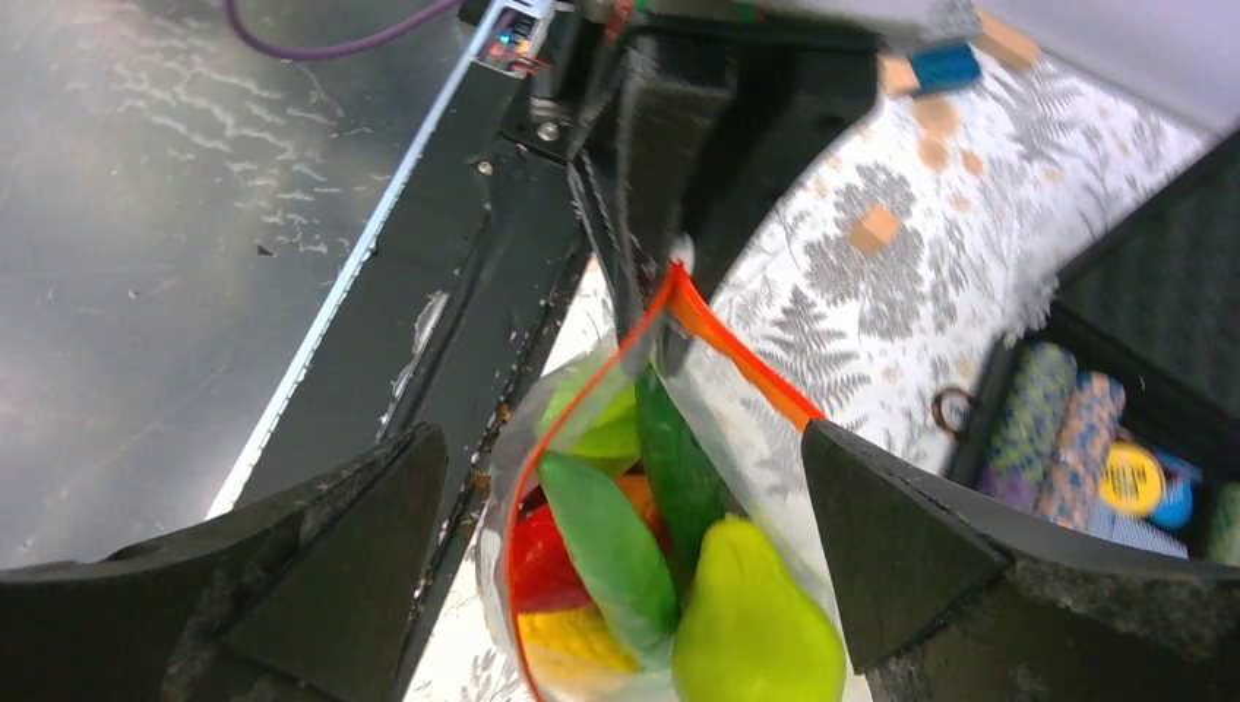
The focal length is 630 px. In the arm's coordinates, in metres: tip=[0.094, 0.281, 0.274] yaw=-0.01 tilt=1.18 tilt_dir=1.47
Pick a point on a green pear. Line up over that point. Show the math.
Green pear: pixel (759, 644)
Going straight down, the gripper lands at: (589, 465)
Error right in the picture ≈ 0.075 m
Error up in the picture ≈ -0.062 m
Picture right, in the arm's axes = (cos(yaw), sin(yaw)) = (cos(-0.01), sin(-0.01)) = (1.000, -0.010)
Picture up, in the arm's axes = (-sin(yaw), cos(yaw)) = (0.010, 1.000)
Move = error right · picture right + error up · picture up = 0.075 · (1.000, -0.010) + (-0.062) · (0.010, 1.000) = (0.074, -0.063) m
New position = tip + move = (0.094, 0.281) + (0.074, -0.063) = (0.168, 0.218) m
Distance to move = √(0.074² + (-0.063)²) = 0.097 m
Already lined up (within 0.02 m)? 0.097 ≥ 0.02, so no
